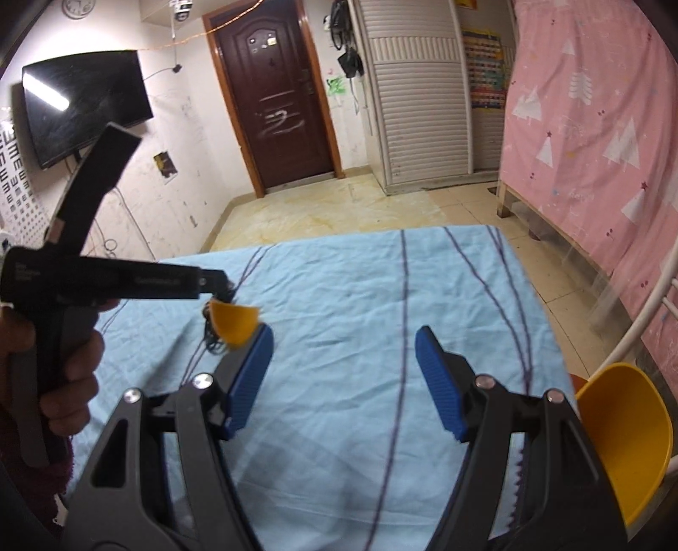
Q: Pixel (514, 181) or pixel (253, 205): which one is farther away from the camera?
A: Pixel (253, 205)
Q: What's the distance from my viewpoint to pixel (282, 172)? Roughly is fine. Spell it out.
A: Eight feet
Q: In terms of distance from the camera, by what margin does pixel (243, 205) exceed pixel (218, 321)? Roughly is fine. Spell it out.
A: Seven feet
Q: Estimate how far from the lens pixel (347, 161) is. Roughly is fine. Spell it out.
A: Eight feet
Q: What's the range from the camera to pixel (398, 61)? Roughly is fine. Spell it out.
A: Four feet
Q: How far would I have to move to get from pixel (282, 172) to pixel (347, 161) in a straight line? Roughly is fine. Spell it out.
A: Two feet
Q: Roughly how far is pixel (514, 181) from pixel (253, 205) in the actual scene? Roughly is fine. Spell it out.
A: Seven feet
